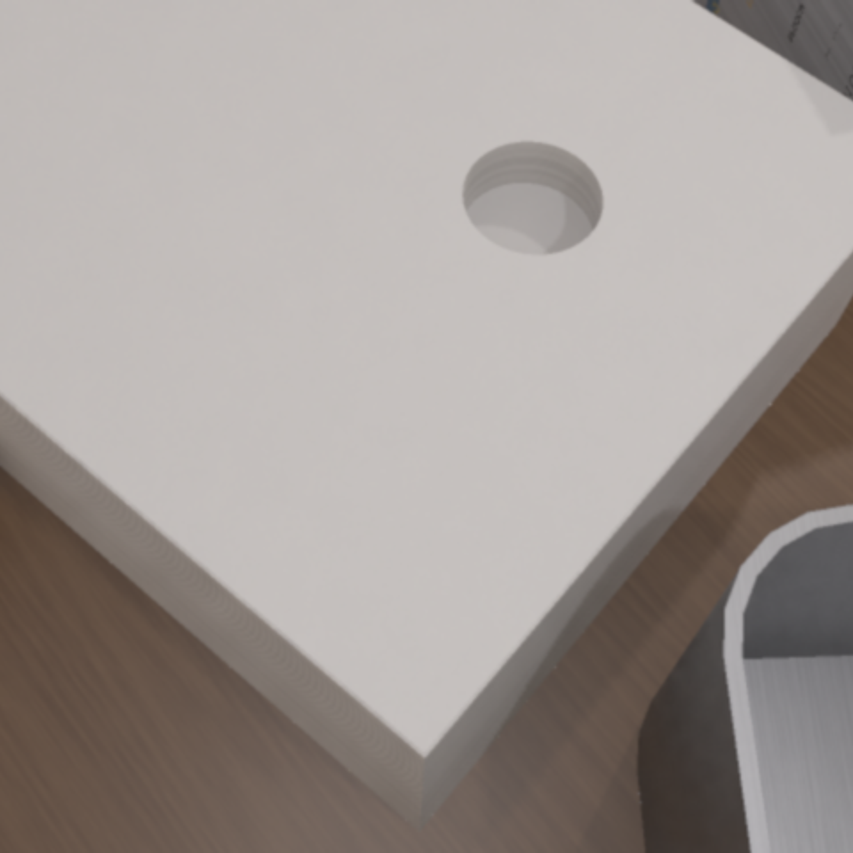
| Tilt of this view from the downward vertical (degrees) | 28 |
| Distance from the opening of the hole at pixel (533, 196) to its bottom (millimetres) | 14 |
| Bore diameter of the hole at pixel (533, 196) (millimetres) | 30 |
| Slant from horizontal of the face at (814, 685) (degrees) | 0 |
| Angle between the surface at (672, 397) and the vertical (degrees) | 90 |
